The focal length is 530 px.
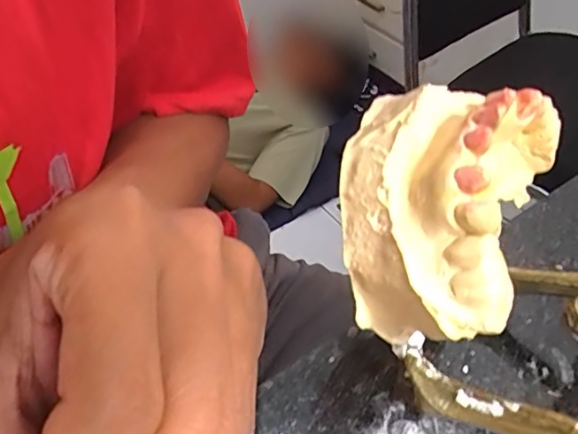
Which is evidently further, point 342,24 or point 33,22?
point 342,24

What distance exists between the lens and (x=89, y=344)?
0.10 metres

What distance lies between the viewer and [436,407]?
0.14 meters

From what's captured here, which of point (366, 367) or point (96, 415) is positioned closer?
point (96, 415)

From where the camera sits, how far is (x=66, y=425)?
0.306 feet

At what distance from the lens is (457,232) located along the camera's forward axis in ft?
0.34

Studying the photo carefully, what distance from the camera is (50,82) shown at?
23.3cm

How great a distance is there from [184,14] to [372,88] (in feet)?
4.60

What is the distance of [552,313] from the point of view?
0.556 feet

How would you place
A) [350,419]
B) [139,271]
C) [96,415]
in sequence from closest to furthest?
[96,415], [139,271], [350,419]

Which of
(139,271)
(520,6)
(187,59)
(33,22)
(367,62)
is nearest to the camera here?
(139,271)

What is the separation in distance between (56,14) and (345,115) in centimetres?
141.3

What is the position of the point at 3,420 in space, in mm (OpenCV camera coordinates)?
(-65, 46, 120)

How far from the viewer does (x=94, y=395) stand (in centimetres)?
9.4

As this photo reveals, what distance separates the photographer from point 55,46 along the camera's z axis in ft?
0.75

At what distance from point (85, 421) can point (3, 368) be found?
1.80 inches

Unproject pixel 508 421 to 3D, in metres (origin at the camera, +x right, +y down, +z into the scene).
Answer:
(0.052, 0.048, 0.124)

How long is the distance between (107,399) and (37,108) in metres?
0.18

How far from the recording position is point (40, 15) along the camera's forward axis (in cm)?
21.8

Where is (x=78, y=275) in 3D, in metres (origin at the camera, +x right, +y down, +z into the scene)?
(-0.043, 0.012, 0.108)

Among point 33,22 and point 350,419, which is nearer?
point 350,419

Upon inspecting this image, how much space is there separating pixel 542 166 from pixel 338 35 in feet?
5.09
